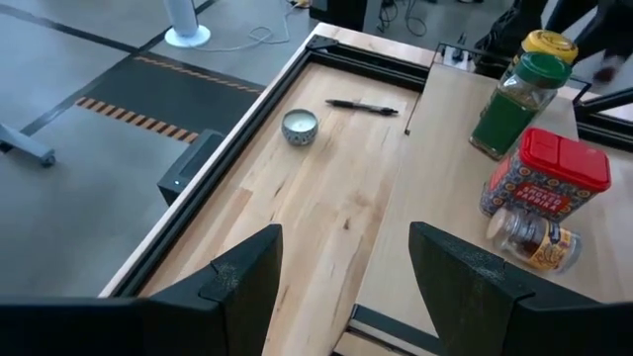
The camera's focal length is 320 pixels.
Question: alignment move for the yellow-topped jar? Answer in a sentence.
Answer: To line the gripper up with the yellow-topped jar, it should move 0.221 m to the right and 0.080 m up.

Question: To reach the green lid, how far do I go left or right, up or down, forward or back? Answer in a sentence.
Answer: To touch the green lid, the robot must shift its gripper 0.196 m to the right, 0.053 m up and 0.216 m forward.

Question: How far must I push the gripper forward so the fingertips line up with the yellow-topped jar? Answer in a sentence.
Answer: Along the tool axis, the yellow-topped jar sits beyond the tool tip by 0.259 m.

